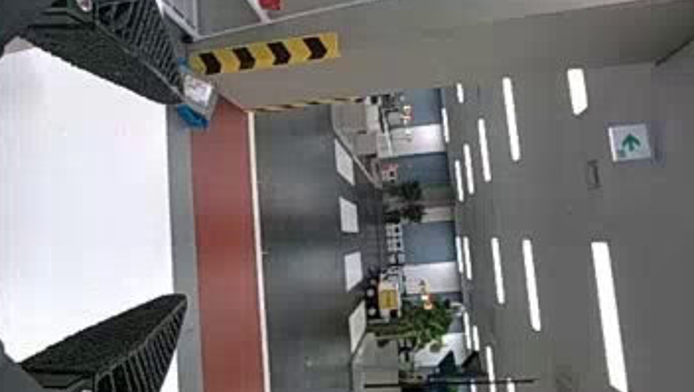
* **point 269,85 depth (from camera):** 258 cm.
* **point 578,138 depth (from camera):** 399 cm.
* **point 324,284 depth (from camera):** 523 cm.
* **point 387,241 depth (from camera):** 1447 cm.
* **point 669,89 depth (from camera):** 256 cm.
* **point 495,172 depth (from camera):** 783 cm.
